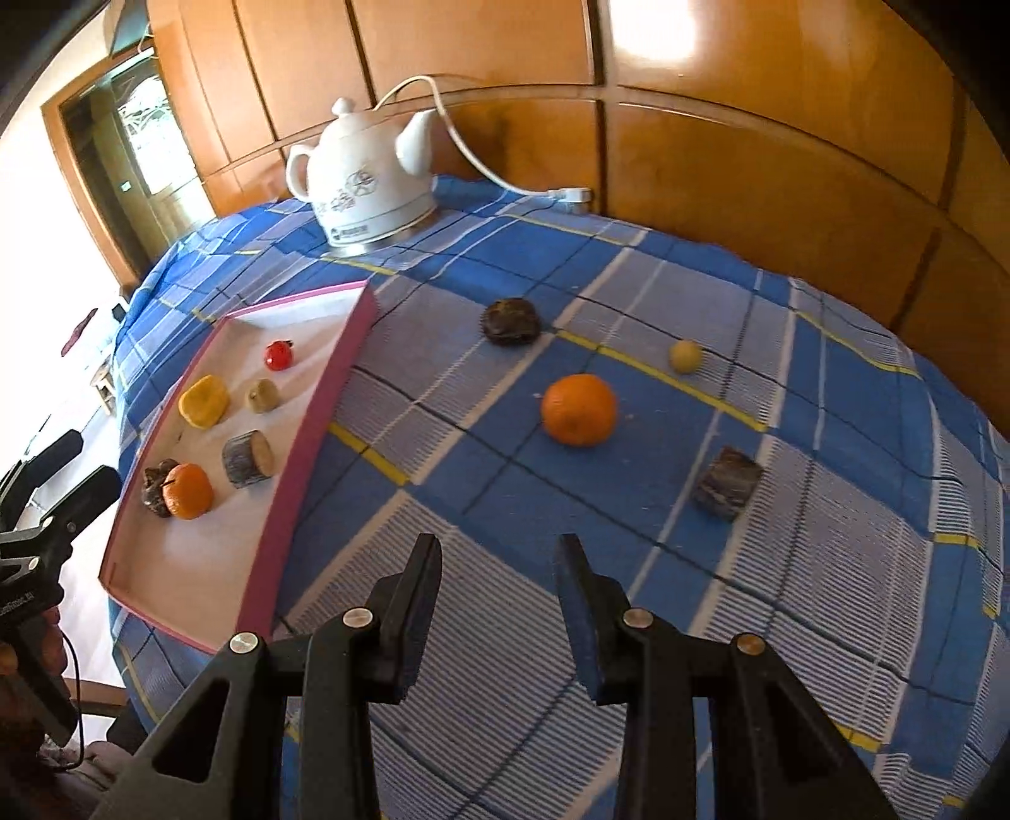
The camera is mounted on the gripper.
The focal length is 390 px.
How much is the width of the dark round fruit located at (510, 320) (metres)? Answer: 0.041 m.
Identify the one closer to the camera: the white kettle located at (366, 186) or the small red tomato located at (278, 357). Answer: The small red tomato.
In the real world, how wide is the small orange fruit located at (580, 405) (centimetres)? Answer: 4.1 cm.
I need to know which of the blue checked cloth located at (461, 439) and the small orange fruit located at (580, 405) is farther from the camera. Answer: The blue checked cloth.
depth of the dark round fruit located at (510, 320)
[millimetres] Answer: 258 mm.
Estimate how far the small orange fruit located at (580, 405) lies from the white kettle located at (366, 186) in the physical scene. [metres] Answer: 0.341 m.
